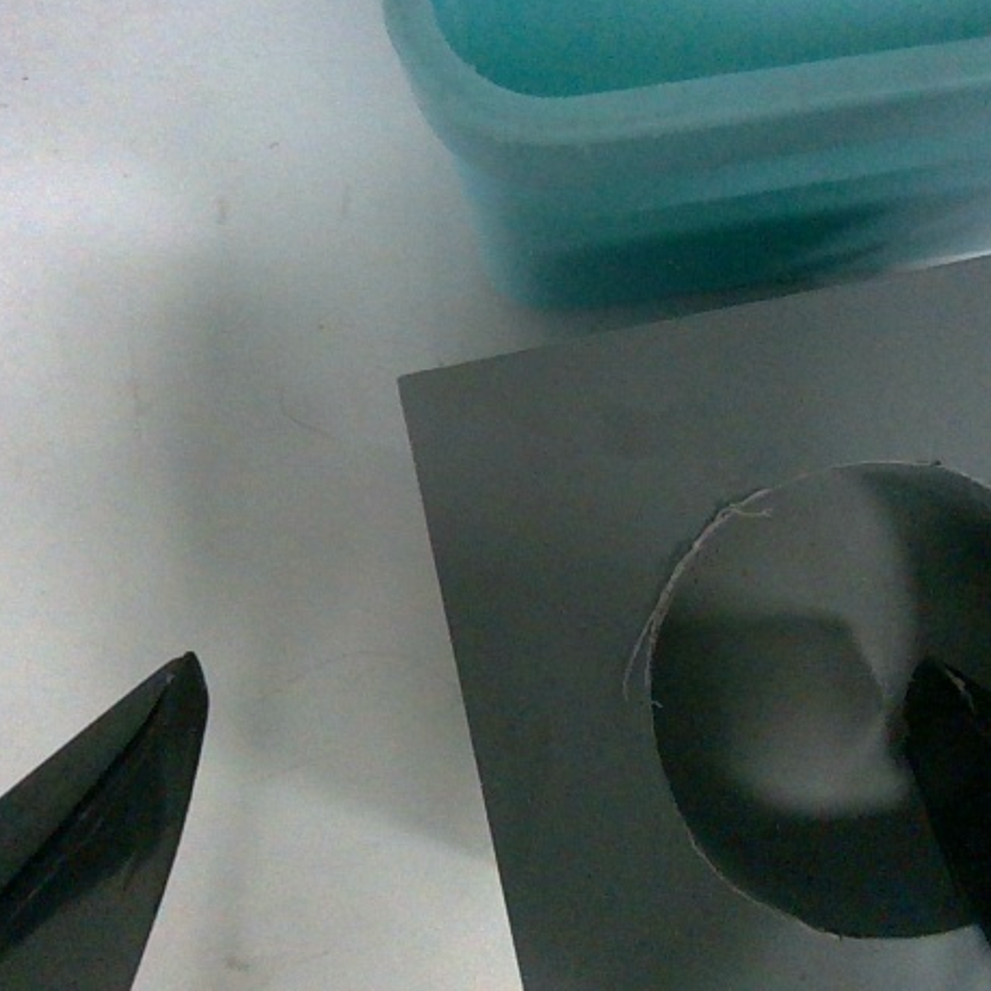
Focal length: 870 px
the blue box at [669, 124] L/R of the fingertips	right
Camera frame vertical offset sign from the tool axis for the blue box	up
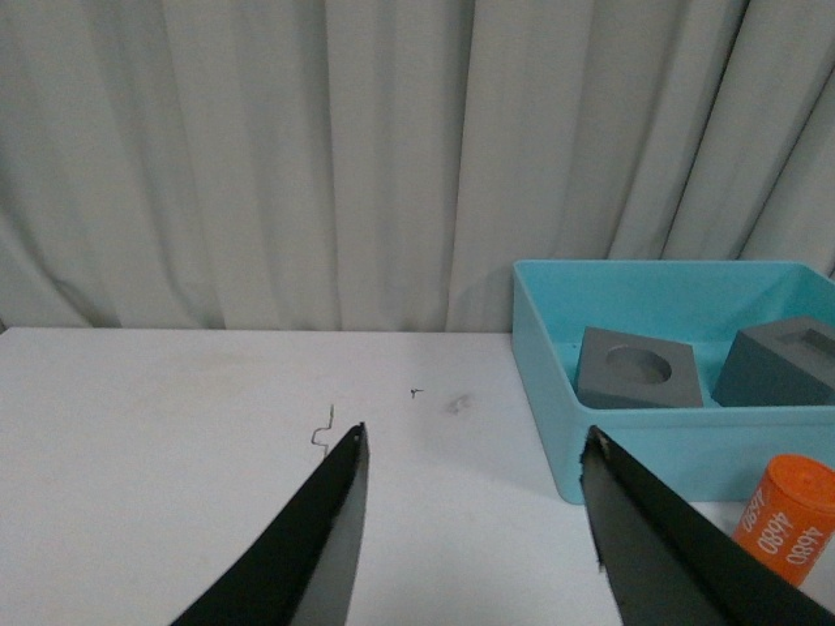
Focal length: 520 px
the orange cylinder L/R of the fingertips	right
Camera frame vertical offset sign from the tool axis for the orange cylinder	down
